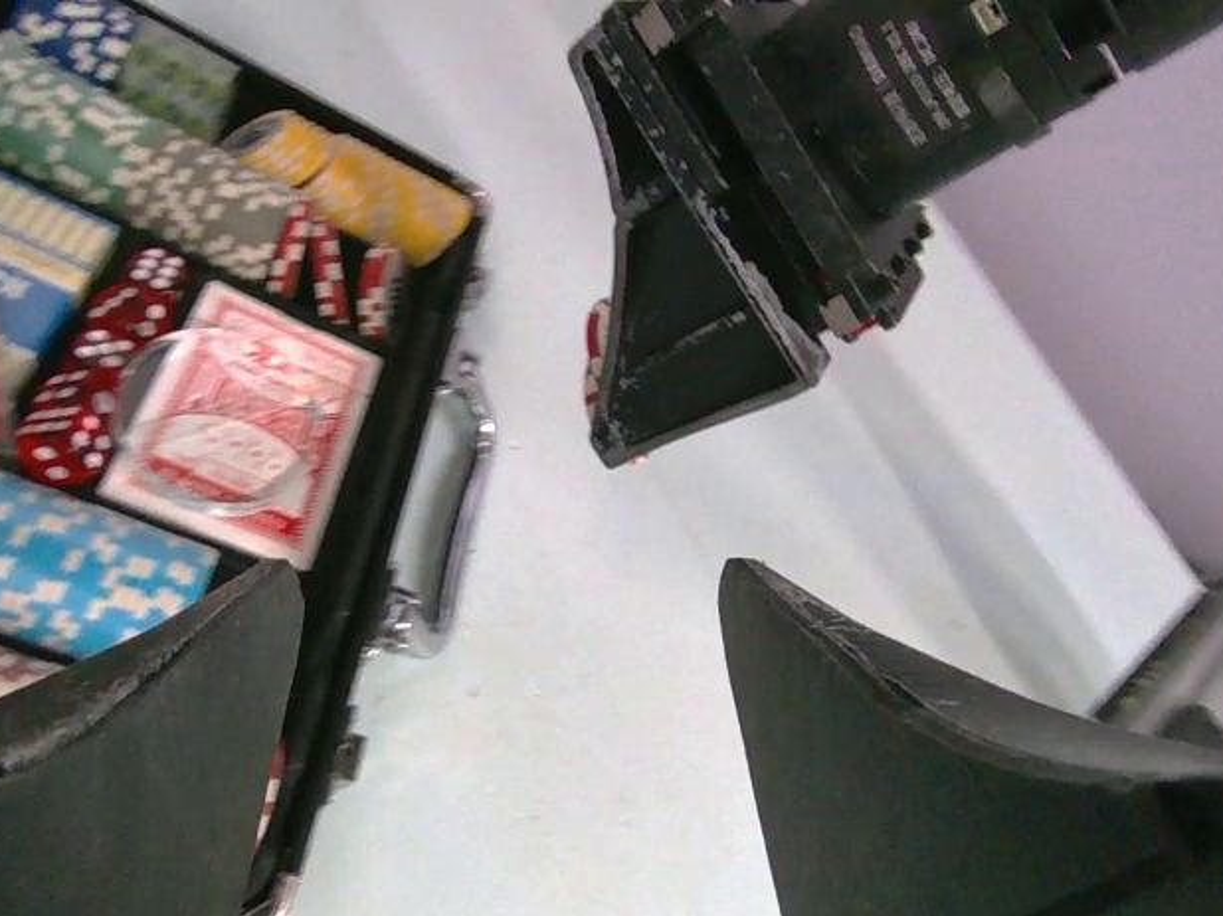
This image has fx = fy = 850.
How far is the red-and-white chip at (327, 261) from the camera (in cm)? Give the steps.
True size ≈ 3.7 cm
Endpoints: (322, 220), (335, 324)
Apparent size = √((335 − 322)² + (324 − 220)²) = 105 px
Depth = focal length × true size / apparent size = 850 × 3.7 / 105 = 30.0 cm
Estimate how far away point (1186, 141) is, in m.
0.606
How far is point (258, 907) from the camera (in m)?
0.208
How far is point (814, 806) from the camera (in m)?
0.104
